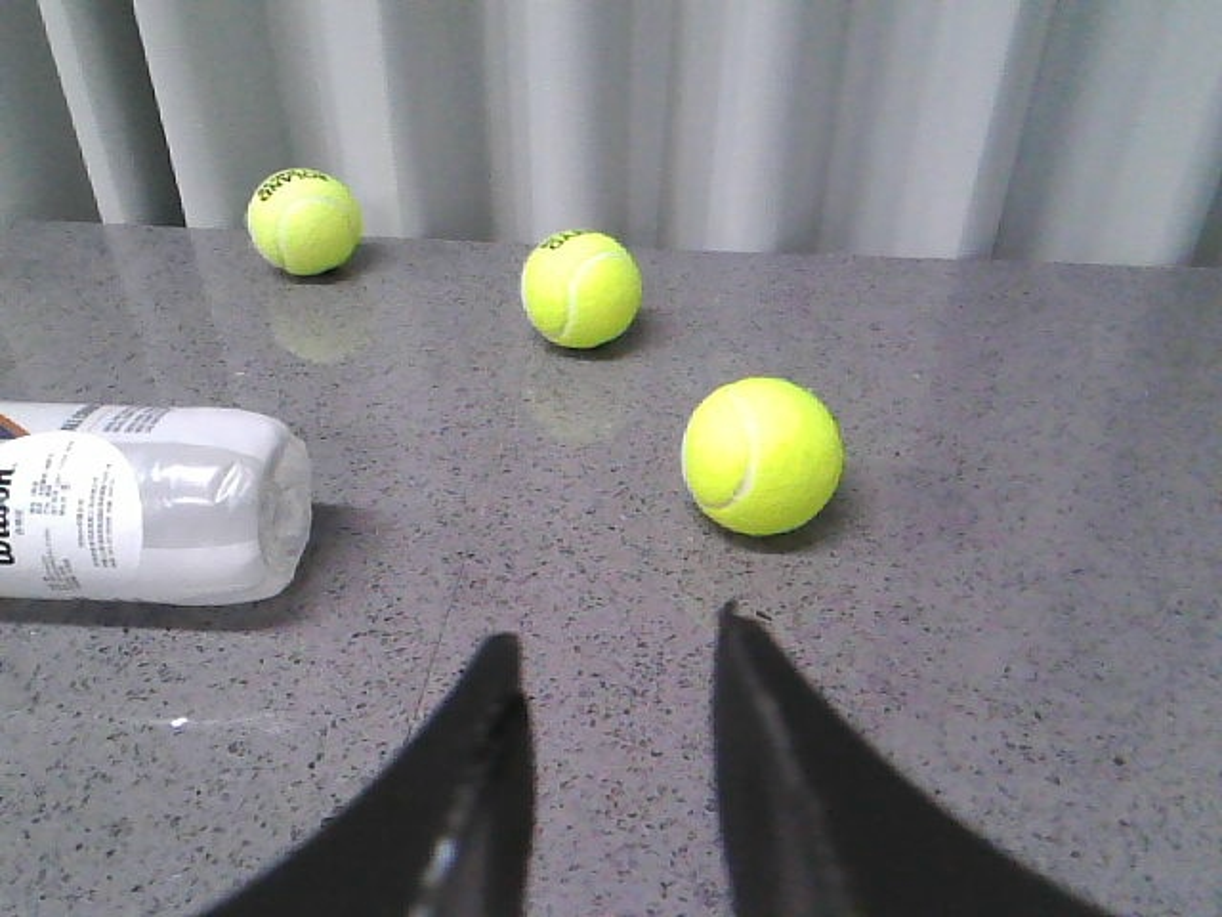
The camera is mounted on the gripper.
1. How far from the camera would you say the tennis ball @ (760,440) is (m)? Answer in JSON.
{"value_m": 0.370}
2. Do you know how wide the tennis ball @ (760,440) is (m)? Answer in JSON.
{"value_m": 0.065}
